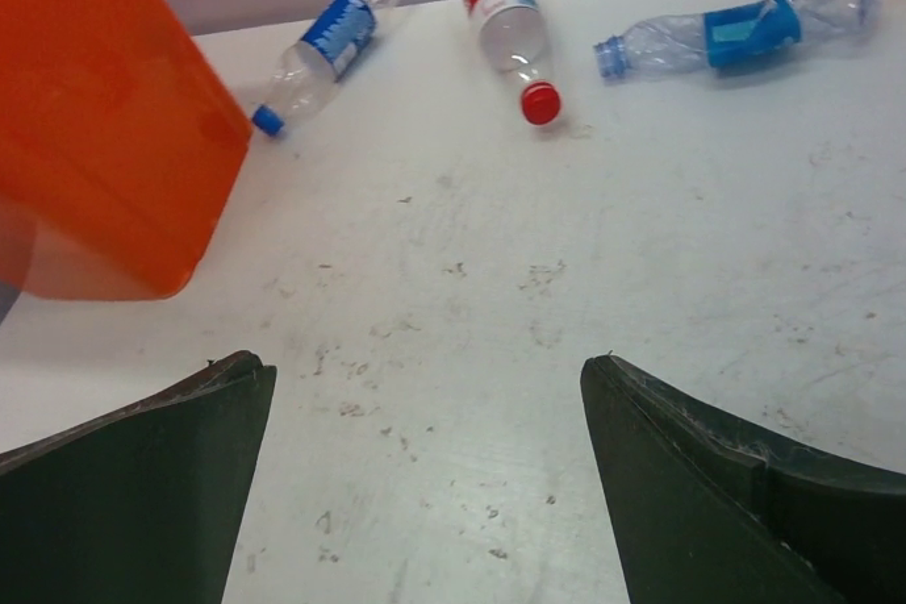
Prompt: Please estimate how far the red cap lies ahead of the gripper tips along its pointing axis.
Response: About 333 mm, forward only.

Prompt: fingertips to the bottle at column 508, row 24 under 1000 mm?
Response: Yes

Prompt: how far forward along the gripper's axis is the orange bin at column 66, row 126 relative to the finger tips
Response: That'd be 286 mm.

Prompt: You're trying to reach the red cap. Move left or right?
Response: Pretty sure it's right.

